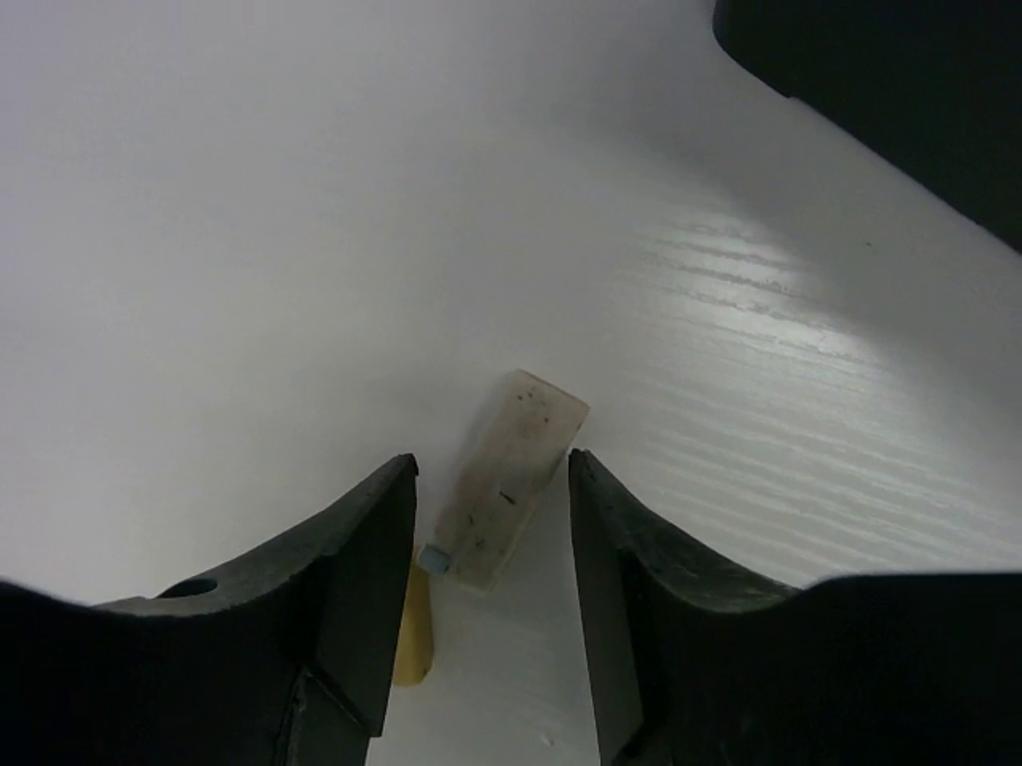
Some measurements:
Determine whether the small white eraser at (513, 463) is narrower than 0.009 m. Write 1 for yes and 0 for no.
0

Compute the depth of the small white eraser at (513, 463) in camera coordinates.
approximately 15.5 cm

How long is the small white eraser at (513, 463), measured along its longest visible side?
approximately 5.4 cm

